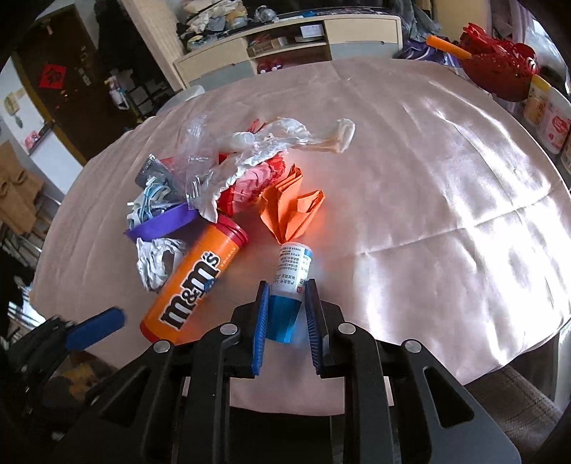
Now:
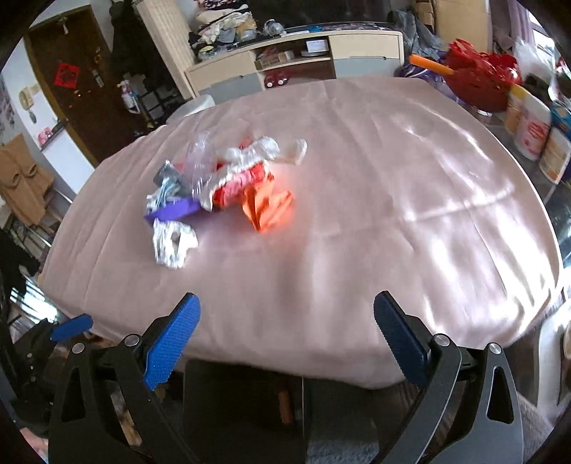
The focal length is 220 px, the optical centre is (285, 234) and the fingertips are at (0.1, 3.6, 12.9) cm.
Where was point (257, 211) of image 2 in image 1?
[281, 220]
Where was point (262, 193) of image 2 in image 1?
[288, 194]
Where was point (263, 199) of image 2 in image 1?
[289, 203]
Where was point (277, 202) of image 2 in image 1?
[307, 206]
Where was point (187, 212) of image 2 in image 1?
[180, 225]
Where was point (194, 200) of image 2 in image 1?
[190, 206]
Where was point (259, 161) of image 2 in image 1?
[281, 149]
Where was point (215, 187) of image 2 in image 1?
[221, 188]
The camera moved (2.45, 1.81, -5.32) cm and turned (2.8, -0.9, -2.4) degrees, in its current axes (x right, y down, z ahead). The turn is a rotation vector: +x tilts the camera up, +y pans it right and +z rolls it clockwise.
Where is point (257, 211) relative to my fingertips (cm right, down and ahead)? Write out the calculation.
Same point in image 1: (281, 220)
Lens distortion: small
Corrected for the turn = (281, 220) rotated by (-2.8, 0.9, 2.4) degrees = (285, 231)
Disparity in x = 285 - 257 = 28 px
Pixels from centre = 285 - 285 = 0 px
Depth = (focal length · move right - pixels from centre · move ahead) / disparity = (220 · 2.45 - 0 · (-5.32)) / 28 = (539 - 0) / 28 = 539 / 28 = 19.2 cm
Right of the camera = (x - centre x) · depth / focal length = (257 - 285) · 19.2 / 220 = -2.4 cm
Down from the camera = (y - centre y) · depth / focal length = (211 - 234) · 19.2 / 220 = -2.0 cm
Offset = (right, down, depth) - fingertips = (-2.4, -2.0, 19.2) - (0.1, 3.6, 12.9) = (-2.5, -5.6, 6.3) cm
Between the fingers? no
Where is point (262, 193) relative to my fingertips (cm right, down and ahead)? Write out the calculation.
Same point in image 1: (288, 194)
Lens distortion: small
Corrected for the turn = (288, 194) rotated by (-2.8, 0.9, 2.4) degrees = (293, 205)
Disparity in x = 293 - 262 = 31 px
Pixels from centre = 293 - 285 = 8 px
Depth = (focal length · move right - pixels from centre · move ahead) / disparity = (220 · 2.45 - 8 · (-5.32)) / 31 = (539 - (-42.56)) / 31 = 581.56 / 31 = 18.8 cm
Right of the camera = (x - centre x) · depth / focal length = (262 - 285) · 18.8 / 220 = -2.0 cm
Down from the camera = (y - centre y) · depth / focal length = (193 - 234) · 18.8 / 220 = -3.5 cm
Offset = (right, down, depth) - fingertips = (-2.0, -3.5, 18.8) - (0.1, 3.6, 12.9) = (-2.1, -7.1, 5.9) cm
Between the fingers? no
